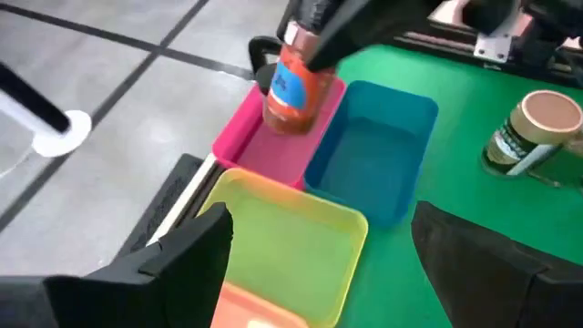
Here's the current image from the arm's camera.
Query: I'd like to know the vertical offset, gripper frame, from my fingers' line to the dark-capped jar located at x=296, y=87.
[A] up: 3.6 cm
[B] down: 3.6 cm
Result: A
Query: sideways move needed to align with the dark-capped jar located at x=296, y=87?
Result: Left: 0.9 cm.
Query: Ignoring left-right and up-down, how far ahead of the fingers along the approach axis is the dark-capped jar located at x=296, y=87?
[A] 28.6 cm
[B] 18.9 cm
[C] 12.5 cm
Result: C
